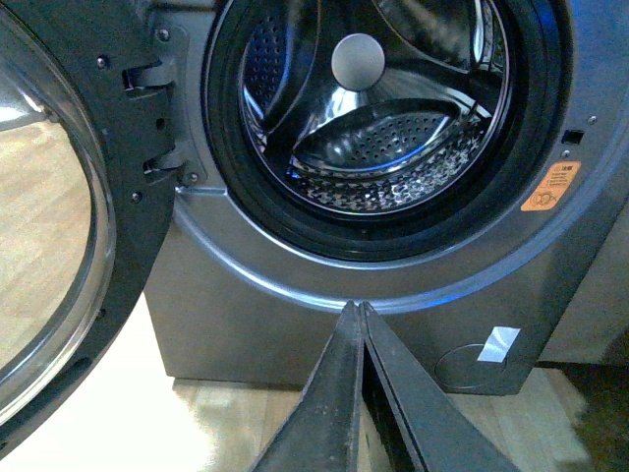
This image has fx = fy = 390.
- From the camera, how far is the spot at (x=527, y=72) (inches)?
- 16.0 inches
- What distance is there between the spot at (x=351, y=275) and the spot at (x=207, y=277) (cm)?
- 20.2 centimeters
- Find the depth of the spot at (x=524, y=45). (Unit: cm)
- 39.3 centimeters
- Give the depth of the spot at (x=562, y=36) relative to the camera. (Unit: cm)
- 37.1 centimeters
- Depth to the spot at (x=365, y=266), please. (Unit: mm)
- 540 millimeters
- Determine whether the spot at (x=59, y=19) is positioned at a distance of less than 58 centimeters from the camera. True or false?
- true
